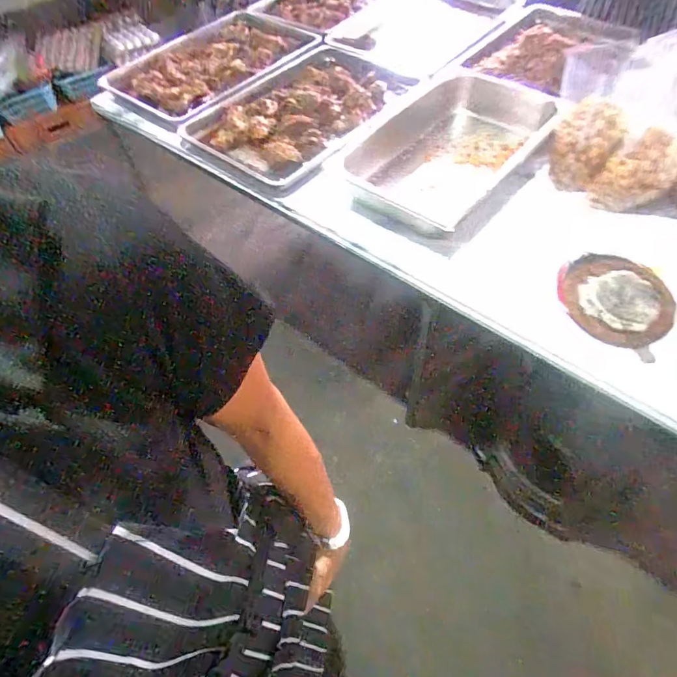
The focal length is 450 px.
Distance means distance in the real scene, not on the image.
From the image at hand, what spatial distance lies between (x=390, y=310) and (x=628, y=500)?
830mm

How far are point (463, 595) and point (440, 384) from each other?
0.632 meters

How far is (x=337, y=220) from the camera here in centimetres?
104.8

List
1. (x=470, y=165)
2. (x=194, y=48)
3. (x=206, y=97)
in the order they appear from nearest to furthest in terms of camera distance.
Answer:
(x=470, y=165) → (x=206, y=97) → (x=194, y=48)

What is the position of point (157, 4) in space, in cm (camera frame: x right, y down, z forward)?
(-89.8, -166.2, 226.1)

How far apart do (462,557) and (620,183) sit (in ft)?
3.638

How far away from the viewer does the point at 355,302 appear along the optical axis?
144.3 centimetres

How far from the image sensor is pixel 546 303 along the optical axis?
3.392 ft

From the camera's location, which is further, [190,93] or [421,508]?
[421,508]

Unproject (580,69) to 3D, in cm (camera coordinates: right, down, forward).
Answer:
(59.6, -66.0, 111.8)

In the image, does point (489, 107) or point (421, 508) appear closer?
point (489, 107)

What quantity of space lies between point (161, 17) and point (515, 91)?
2.078 m

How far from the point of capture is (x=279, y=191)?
3.454 ft

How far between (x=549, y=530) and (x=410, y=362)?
2.032 feet

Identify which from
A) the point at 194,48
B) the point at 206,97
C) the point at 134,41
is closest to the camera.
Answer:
the point at 206,97

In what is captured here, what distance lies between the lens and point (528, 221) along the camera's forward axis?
1.022 meters

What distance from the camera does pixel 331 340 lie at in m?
1.536

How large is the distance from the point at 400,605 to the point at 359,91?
149.6cm

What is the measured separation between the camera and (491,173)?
1.060 metres

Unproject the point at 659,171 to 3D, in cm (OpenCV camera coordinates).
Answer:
(62.1, -32.3, 87.9)

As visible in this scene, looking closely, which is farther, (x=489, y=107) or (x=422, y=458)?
(x=422, y=458)

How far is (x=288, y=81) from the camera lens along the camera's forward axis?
125.6 cm

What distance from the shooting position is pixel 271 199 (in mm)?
1053
